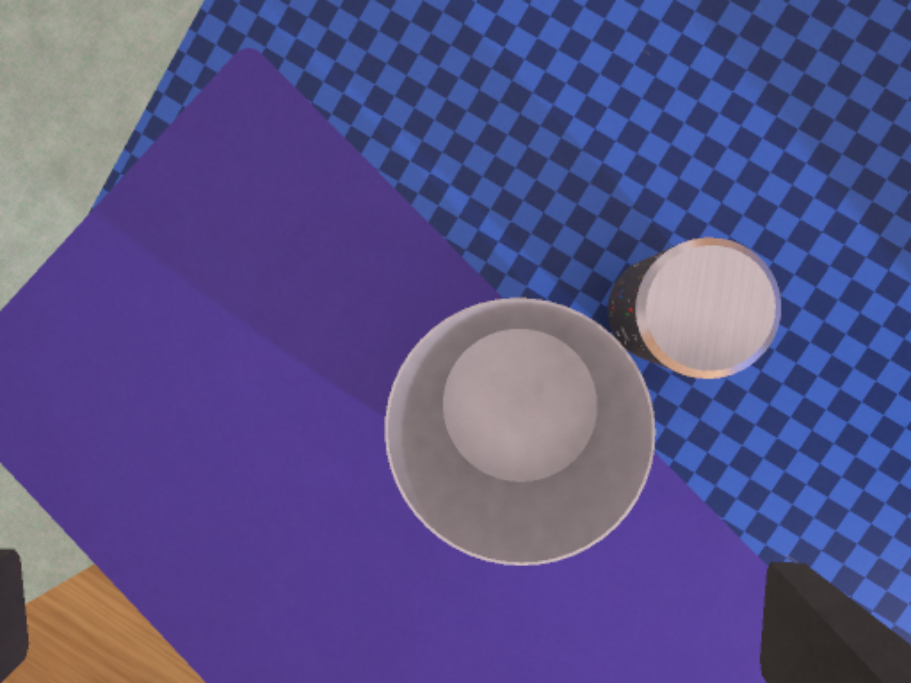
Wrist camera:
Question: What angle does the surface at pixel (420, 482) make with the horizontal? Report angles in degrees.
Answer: 86

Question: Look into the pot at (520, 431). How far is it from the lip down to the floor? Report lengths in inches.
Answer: 4.0

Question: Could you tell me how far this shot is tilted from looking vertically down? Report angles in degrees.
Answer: 6

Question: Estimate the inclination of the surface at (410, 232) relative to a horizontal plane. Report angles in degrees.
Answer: 0

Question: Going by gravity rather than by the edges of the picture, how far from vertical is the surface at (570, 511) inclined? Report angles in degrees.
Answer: 9

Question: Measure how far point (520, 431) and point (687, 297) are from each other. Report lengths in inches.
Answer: 6.5

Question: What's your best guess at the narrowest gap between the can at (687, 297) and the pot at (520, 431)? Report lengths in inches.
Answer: 0.3

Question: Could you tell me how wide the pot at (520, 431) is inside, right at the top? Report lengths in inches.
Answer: 5.2

